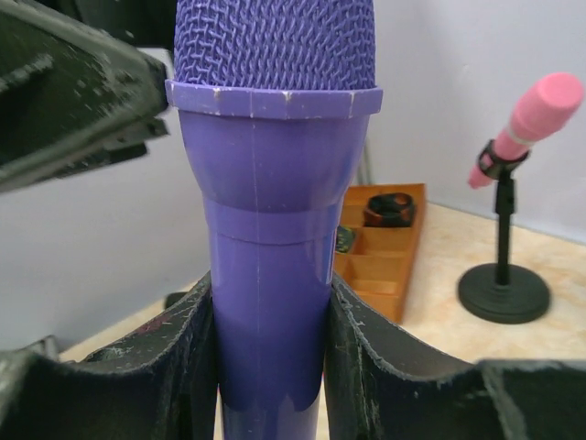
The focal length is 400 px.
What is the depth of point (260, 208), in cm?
8.5
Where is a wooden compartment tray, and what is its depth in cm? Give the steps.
Pixel: (375, 265)
Edges: (352, 242), (416, 255)
Apparent span = √((416 - 352)² + (255 - 242)²) = 65 px
True span ≈ 10.4 cm
Distance = focal length · true span / apparent span = 400 · 10.4 / 65 = 64.0 cm
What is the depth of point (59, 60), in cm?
10.0
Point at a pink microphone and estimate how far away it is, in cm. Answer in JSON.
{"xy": [548, 104], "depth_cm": 33.3}
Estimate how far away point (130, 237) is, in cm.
69.1
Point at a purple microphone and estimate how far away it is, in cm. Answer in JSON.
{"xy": [276, 96], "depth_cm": 7.0}
